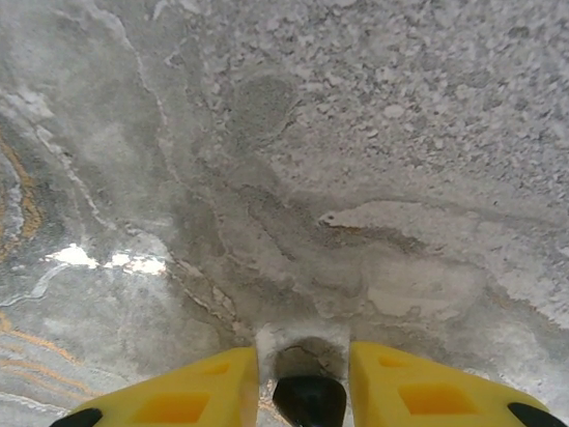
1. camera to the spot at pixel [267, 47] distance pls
6.8 cm
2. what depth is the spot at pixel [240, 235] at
8.2 cm
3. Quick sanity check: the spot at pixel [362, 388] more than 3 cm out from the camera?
yes
